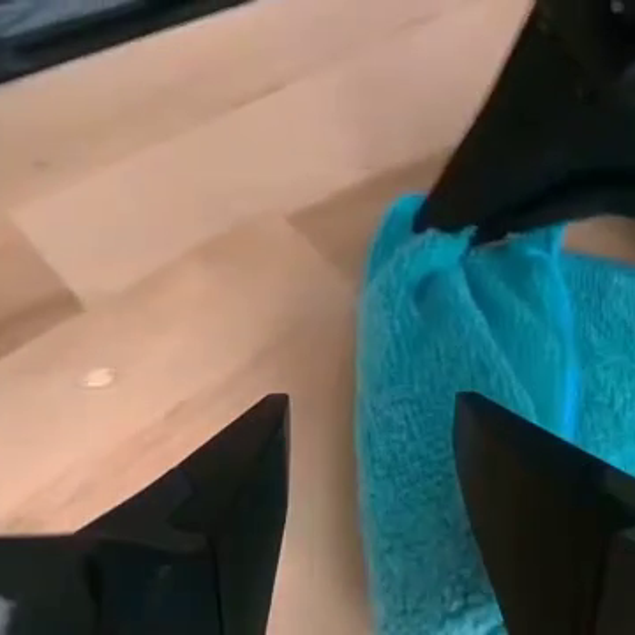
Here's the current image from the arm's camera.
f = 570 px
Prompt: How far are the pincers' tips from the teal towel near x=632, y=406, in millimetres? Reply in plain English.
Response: 100 millimeters, roughly.

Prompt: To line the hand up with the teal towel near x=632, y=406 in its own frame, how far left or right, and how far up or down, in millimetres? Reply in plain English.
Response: Move the gripper 81 millimeters to the right and 27 millimeters down.

